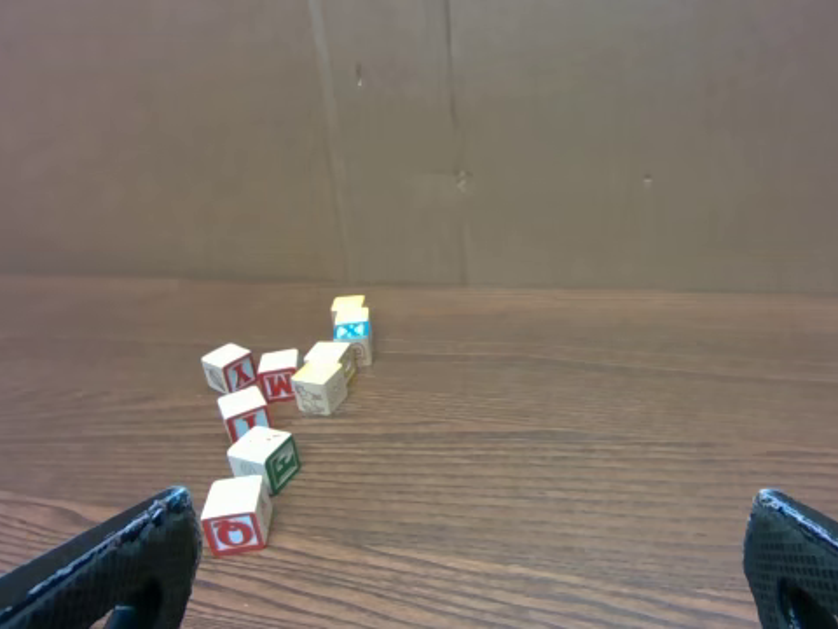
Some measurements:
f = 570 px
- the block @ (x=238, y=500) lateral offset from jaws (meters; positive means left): +0.132
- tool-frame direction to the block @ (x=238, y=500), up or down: down
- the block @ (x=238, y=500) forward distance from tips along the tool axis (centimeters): 17.4
